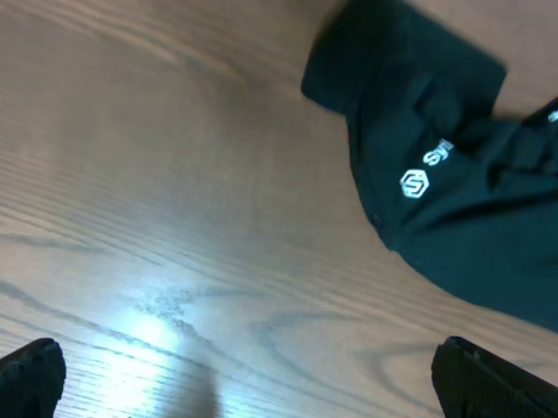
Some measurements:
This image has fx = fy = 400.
what sideways move puts the gripper in line with the black fabric at <513, 231>? No need to be exact.
26 centimetres to the right

How far apart are the jaw tips and the logo at <413, 182>? No need to be exact.
30 centimetres

how much further forward from the gripper tips to the black fabric at <513, 231>
No need to be exact.
27 centimetres

